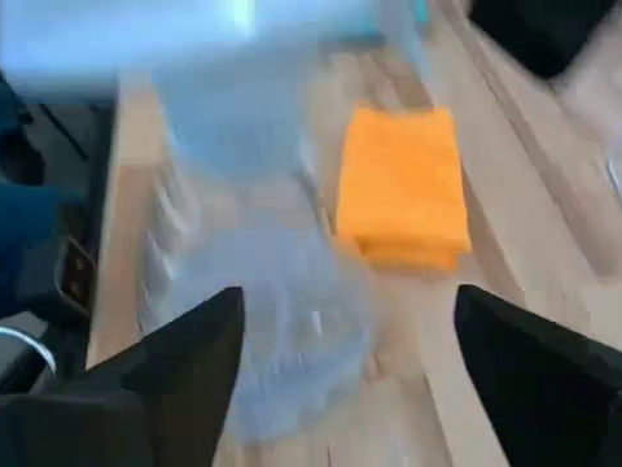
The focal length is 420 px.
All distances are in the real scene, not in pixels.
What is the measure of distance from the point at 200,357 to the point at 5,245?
52.6 centimetres

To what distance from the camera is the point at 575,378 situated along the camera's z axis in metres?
0.064

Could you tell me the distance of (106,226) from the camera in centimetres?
34.9

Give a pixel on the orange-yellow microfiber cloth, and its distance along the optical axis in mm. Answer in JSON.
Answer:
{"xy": [402, 188], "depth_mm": 339}

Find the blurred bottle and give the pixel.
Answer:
[253, 299]

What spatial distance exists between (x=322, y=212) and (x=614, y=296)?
23.4 centimetres

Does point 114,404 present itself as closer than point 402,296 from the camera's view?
Yes

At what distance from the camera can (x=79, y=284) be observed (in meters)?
0.289

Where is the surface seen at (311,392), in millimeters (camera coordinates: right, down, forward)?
(0, 101, 266)

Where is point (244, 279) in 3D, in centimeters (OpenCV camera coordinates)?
(-4.9, 3.4, 30.9)

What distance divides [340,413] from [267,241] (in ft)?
0.450

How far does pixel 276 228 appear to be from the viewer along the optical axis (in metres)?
0.339

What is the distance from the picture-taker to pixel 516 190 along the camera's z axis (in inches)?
14.66

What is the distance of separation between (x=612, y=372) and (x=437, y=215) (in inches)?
10.52

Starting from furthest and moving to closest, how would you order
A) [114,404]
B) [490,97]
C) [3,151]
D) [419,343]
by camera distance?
1. [3,151]
2. [490,97]
3. [419,343]
4. [114,404]

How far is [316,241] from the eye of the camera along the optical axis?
0.331m

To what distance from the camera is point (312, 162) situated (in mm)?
390

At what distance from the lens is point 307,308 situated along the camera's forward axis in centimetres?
29.6

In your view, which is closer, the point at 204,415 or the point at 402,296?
the point at 204,415
